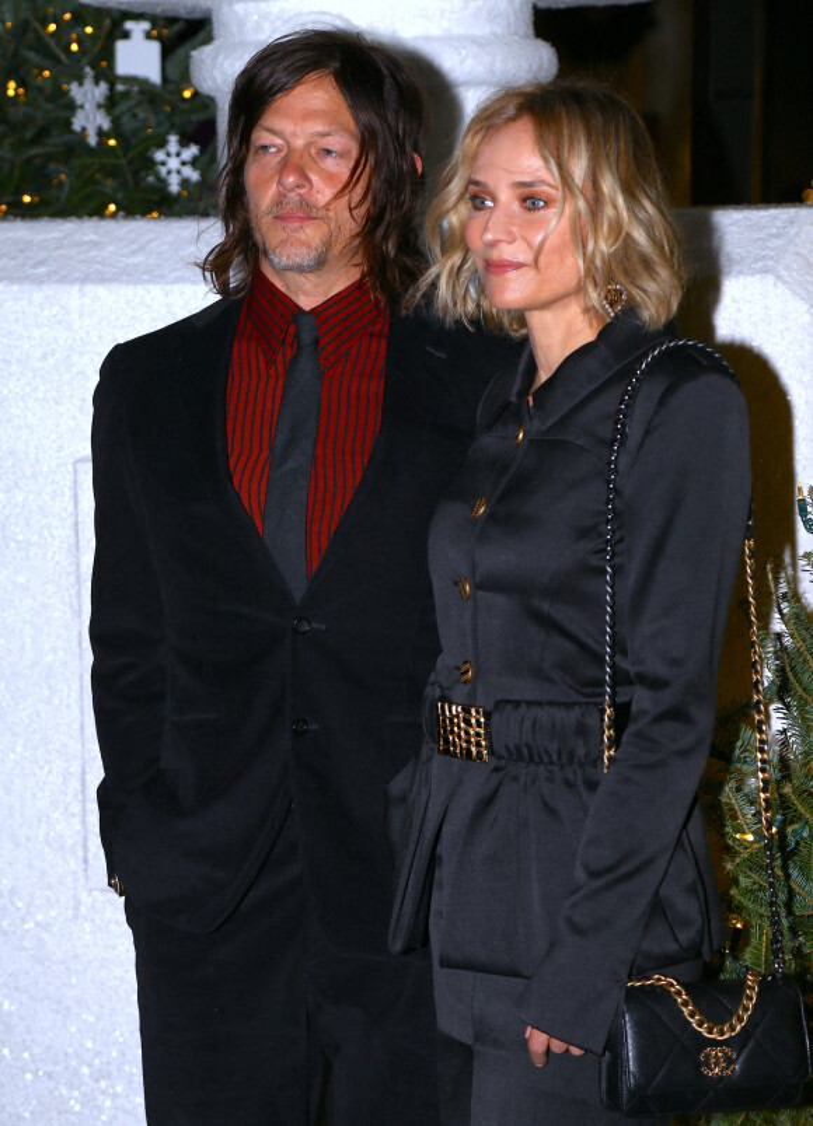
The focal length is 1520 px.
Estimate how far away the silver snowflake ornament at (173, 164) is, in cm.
473.4
